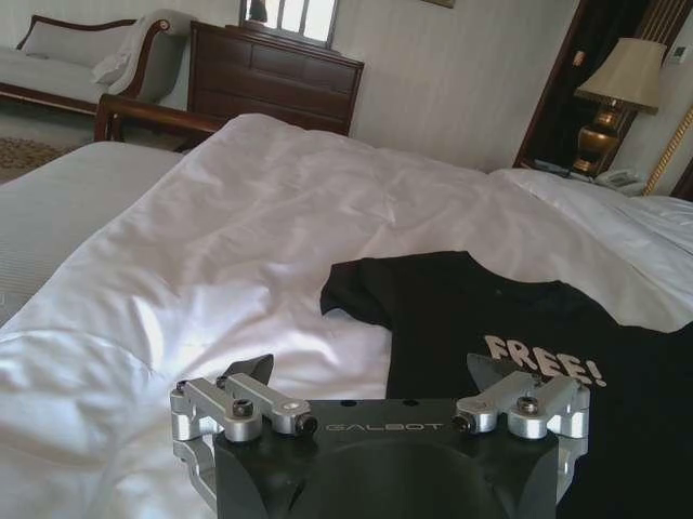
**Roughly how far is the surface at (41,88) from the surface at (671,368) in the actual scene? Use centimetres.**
Straight line: 332.0 centimetres.

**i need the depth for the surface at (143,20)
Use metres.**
That's 2.550 metres.

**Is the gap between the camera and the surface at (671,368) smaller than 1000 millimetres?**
yes

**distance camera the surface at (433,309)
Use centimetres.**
58.5 centimetres, roughly.

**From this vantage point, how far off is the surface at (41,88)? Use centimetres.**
The surface at (41,88) sits about 259.7 centimetres away.

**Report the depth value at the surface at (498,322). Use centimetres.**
It's roughly 63.0 centimetres from the lens.

